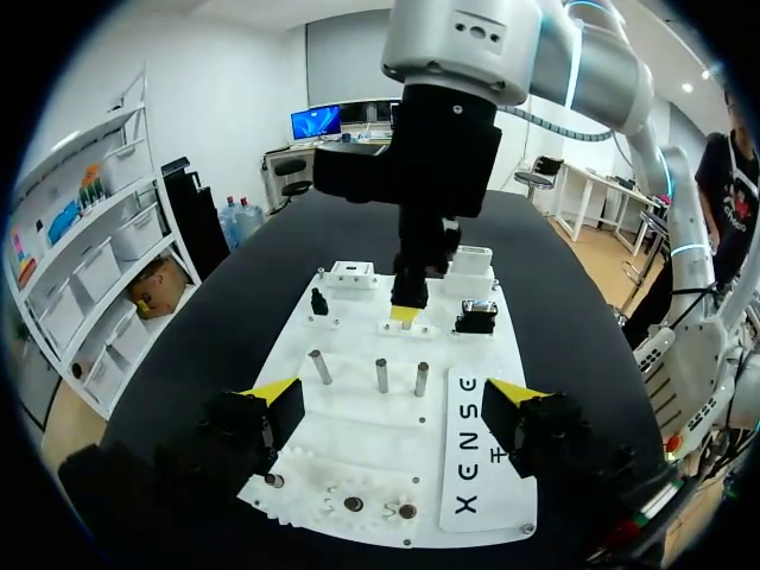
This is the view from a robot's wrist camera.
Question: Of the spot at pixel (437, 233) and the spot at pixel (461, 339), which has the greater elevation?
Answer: the spot at pixel (437, 233)

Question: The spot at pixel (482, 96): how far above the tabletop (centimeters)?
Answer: around 21.9 cm

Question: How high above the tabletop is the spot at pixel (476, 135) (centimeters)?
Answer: around 19.4 cm

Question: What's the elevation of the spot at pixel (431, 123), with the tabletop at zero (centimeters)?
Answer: around 19.9 cm

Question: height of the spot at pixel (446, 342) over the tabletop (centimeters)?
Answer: around 0.0 cm

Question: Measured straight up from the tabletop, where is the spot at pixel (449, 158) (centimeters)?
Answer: around 17.8 cm

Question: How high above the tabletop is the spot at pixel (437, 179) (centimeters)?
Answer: around 16.6 cm

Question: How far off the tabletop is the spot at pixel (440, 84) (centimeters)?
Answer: around 22.3 cm

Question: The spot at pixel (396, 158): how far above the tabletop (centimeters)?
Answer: around 17.7 cm

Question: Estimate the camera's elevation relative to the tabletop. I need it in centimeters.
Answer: around 19.8 cm

